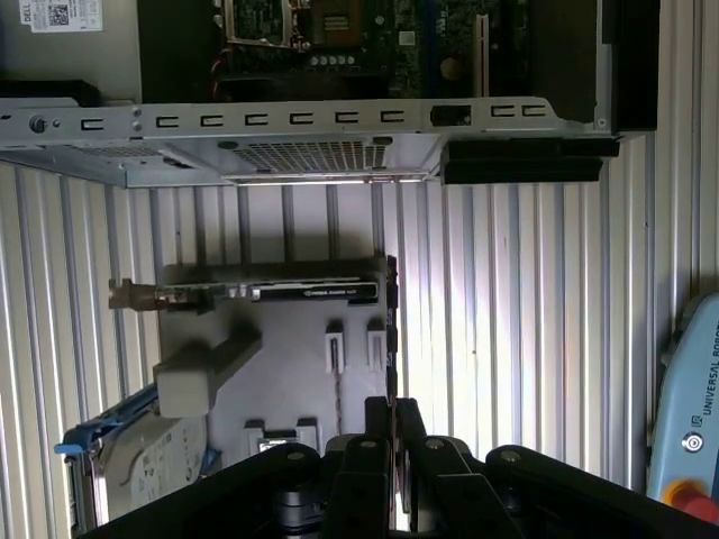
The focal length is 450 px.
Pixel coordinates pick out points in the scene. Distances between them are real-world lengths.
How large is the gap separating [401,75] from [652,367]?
13.38 inches

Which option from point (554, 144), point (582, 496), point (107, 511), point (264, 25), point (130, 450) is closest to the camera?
point (582, 496)

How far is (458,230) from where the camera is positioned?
38.5 centimetres

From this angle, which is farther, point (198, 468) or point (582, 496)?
point (198, 468)

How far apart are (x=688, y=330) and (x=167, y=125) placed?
16.26 inches

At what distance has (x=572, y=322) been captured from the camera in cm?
39.3

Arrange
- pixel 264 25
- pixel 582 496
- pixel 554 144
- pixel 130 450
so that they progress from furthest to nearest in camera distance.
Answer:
pixel 264 25, pixel 130 450, pixel 554 144, pixel 582 496

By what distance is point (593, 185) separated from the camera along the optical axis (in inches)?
15.05

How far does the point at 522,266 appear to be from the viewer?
15.29 inches

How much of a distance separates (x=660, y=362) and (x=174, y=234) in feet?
1.471

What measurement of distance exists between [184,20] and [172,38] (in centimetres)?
3.2

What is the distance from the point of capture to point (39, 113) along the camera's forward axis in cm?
21.7

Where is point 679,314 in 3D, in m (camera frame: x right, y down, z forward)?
(0.285, 0.036, 0.392)

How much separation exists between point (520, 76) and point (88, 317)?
0.428 m

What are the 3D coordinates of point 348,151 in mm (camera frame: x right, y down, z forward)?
(-7, -70, 252)

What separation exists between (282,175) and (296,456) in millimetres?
258

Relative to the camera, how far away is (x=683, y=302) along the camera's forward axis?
1.285ft

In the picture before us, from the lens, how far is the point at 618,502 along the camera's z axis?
0.086 meters

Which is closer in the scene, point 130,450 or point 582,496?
point 582,496

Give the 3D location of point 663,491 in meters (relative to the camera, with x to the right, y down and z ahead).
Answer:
(0.254, 0.182, 0.368)

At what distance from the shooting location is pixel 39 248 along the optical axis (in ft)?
1.277

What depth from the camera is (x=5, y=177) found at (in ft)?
1.260

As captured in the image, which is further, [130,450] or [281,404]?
[281,404]
